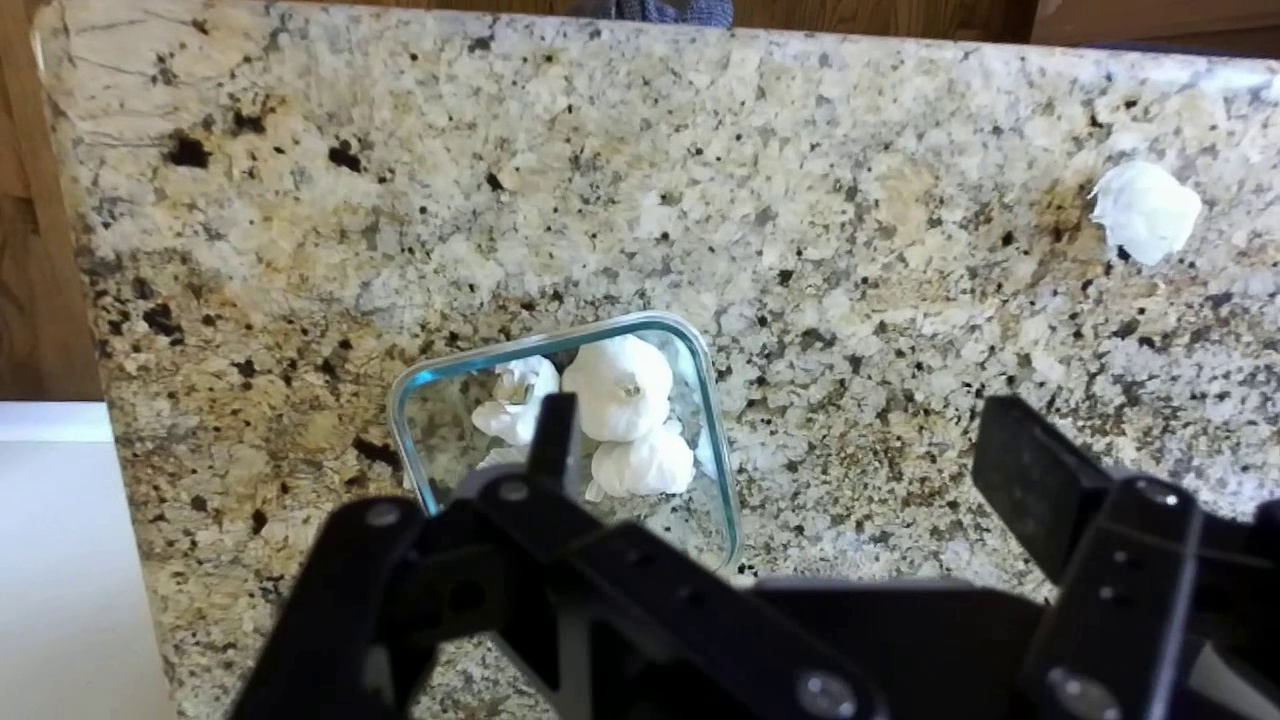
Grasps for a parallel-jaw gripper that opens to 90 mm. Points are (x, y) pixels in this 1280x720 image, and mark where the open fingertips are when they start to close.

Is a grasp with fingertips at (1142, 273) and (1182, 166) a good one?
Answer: Yes

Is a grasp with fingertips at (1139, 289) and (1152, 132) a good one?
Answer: Yes

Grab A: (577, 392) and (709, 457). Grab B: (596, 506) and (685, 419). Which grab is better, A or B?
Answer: A

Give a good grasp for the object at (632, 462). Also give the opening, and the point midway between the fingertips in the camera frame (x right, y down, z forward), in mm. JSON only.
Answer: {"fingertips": [[584, 423], [688, 394]], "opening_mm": 62, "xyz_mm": [-5, 27, 419]}

